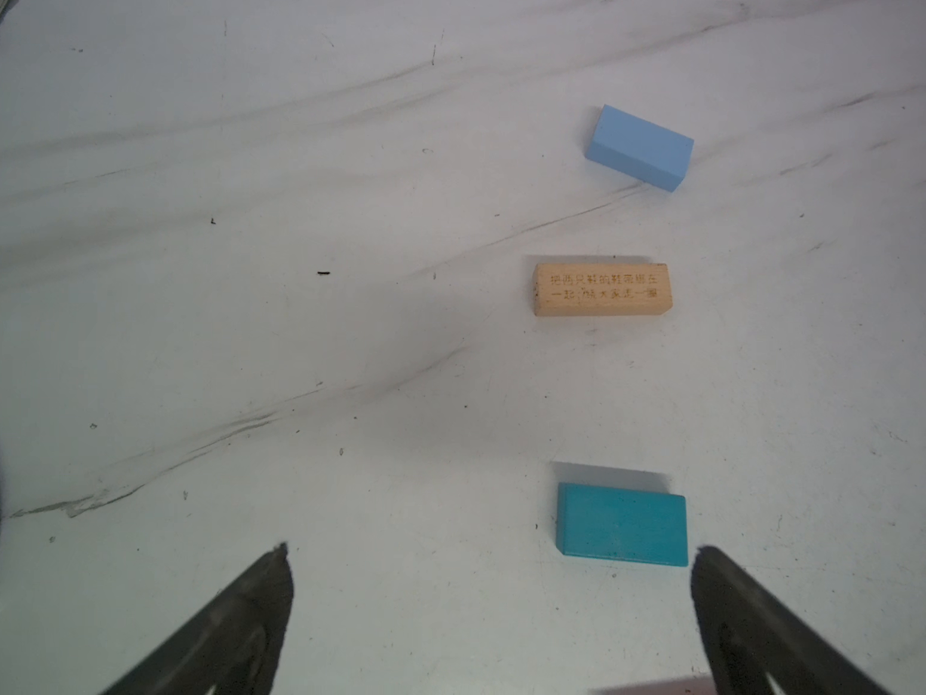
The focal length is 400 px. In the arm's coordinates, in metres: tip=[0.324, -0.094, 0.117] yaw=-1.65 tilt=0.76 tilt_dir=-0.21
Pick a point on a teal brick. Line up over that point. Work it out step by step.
Teal brick: at (621, 523)
Where the gripper would land: (446, 512)
Error right in the image ≈ 0.081 m
Error up in the image ≈ -0.005 m
Image right, in the arm's axes = (cos(yaw), sin(yaw)) = (cos(-1.65), sin(-1.65)) = (-0.079, -0.997)
Image up, in the arm's axes = (-sin(yaw), cos(yaw)) = (0.997, -0.079)
Move = error right * image right + error up * image up = 0.081 * (-0.079, -0.997) + (-0.005) * (0.997, -0.079) = (-0.011, -0.080) m
Goal = tip + move = (0.324, -0.094) + (-0.011, -0.080) = (0.313, -0.174) m
Length of the move = sqrt((-0.011)^2 + (-0.080)^2) = 0.081 m
Lined up to begin with (within 0.02 m)? 0.081 >= 0.02, so no
